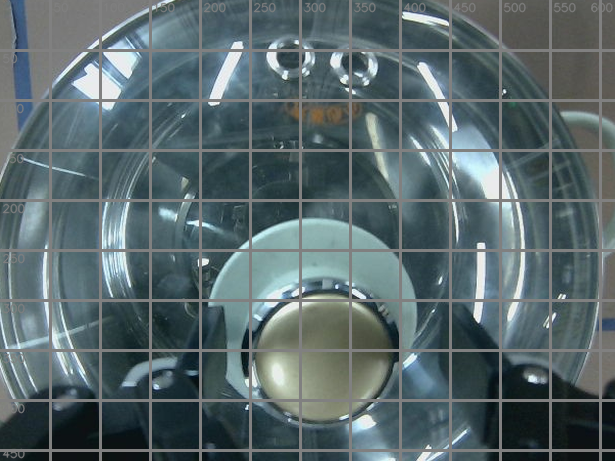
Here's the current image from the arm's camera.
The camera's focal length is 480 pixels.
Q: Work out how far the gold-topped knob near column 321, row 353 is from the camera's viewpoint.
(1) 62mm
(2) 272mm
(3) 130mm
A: (3) 130mm
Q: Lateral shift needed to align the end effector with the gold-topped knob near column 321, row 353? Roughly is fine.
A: 5mm to the left
